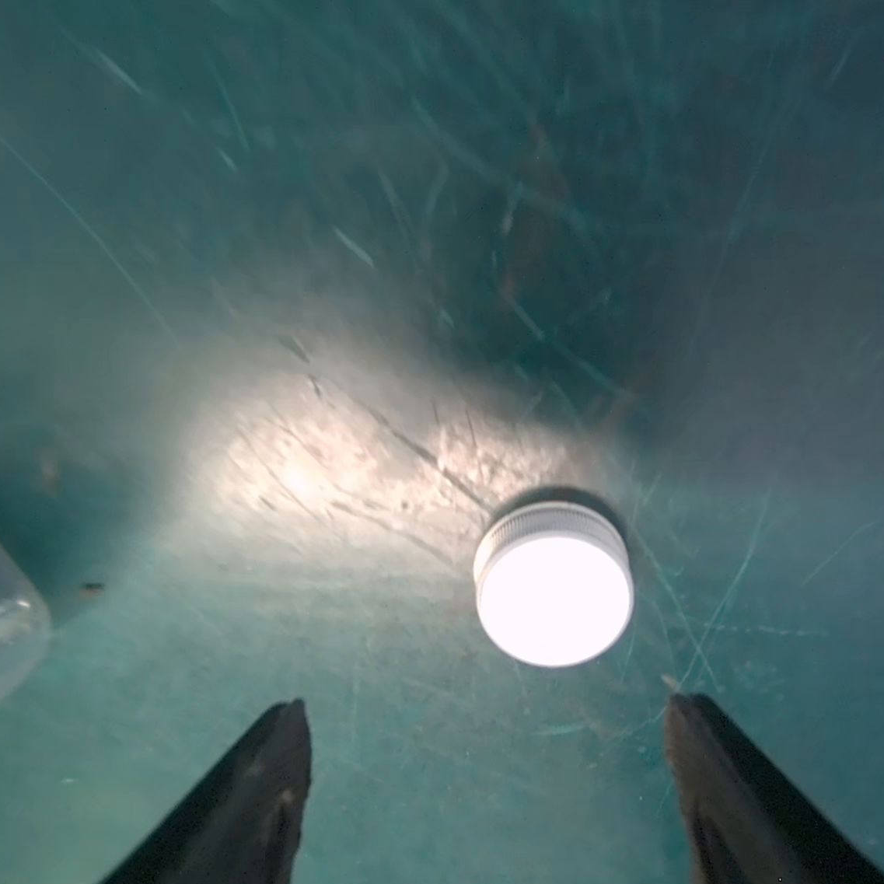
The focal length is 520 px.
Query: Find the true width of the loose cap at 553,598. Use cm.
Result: 3.8 centimetres.
